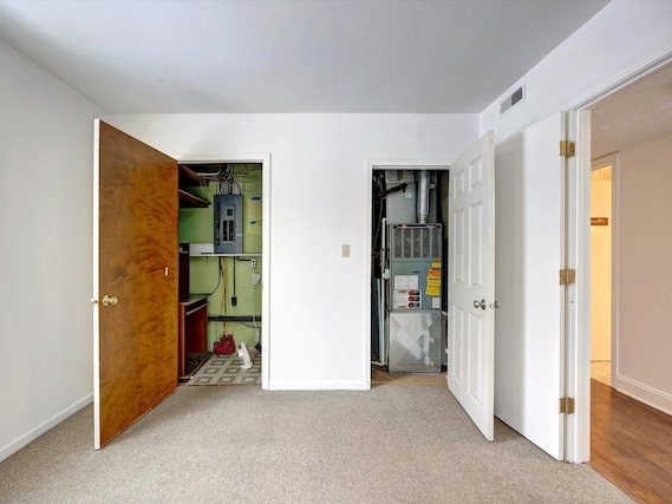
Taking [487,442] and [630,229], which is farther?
[630,229]

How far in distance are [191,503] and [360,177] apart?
95.6 inches

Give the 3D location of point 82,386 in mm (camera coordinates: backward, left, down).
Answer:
(-2203, 1981, 1050)

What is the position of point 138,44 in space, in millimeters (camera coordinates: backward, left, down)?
(-1695, 1180, -1241)

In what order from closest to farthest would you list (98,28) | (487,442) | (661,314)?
(98,28) < (487,442) < (661,314)

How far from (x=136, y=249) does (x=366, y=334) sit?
1.96 m

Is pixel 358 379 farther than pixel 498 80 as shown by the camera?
Yes

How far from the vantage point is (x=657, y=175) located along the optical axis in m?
2.42

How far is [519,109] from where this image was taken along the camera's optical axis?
6.89 ft

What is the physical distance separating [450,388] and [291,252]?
72.4 inches

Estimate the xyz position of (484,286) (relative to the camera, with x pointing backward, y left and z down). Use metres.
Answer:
(-1.91, -0.98, 0.23)

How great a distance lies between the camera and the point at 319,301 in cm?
258

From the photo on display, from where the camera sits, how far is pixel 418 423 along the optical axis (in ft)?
6.76

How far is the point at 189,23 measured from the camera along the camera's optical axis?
1.54 meters

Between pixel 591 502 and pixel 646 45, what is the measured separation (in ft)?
7.04

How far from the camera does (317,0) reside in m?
1.40

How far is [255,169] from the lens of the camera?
3451 millimetres

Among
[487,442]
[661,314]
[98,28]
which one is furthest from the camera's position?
[661,314]

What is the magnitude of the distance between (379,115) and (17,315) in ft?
9.83

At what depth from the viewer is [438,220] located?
10.7 ft

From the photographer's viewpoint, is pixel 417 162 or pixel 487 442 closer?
pixel 487 442

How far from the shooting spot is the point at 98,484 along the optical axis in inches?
58.7

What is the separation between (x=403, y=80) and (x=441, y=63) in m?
0.28
